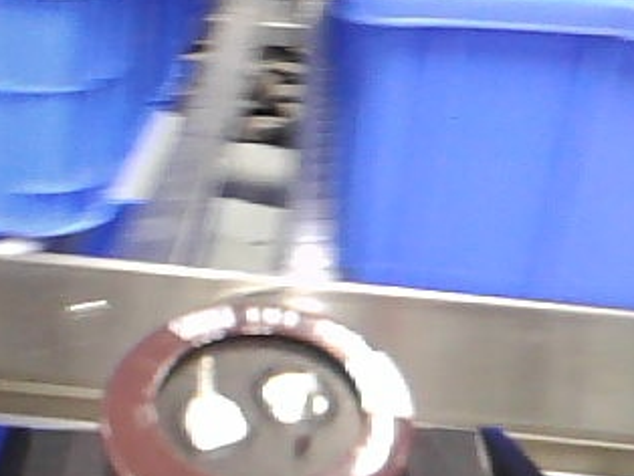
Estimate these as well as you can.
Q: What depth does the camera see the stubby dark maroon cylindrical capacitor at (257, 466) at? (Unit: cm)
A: 9.4 centimeters
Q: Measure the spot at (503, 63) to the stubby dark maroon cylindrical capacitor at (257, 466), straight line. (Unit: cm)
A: 36.6 centimeters
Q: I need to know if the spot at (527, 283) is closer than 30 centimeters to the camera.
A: no
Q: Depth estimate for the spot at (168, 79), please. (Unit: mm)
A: 830 millimeters
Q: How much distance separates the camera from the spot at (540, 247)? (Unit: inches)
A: 19.4 inches
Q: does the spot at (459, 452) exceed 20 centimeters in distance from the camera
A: no
